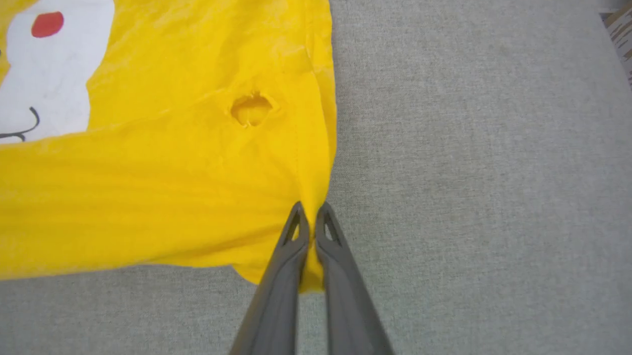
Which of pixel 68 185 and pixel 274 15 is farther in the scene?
pixel 274 15

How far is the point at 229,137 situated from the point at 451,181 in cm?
13.3

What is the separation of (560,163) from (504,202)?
2.04 inches

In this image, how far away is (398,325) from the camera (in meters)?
0.14

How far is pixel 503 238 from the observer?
149 mm

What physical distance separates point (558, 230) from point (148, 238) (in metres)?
0.24

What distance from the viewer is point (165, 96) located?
5.49 inches

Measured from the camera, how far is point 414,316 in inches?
5.57

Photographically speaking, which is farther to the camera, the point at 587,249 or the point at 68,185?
the point at 587,249

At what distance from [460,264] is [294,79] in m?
0.14

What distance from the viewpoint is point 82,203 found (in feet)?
0.41

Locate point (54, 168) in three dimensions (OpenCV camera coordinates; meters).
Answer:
(-0.140, -0.005, 0.125)

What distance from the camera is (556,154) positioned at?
161mm

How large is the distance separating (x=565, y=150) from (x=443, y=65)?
0.10 m

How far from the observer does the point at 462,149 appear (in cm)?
15.5

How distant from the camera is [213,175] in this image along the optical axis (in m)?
0.13

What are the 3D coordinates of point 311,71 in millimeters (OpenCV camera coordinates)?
(-2, -56, 131)

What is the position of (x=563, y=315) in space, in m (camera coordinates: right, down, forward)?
(0.153, 0.086, 0.147)

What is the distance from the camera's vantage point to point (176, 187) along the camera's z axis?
129mm
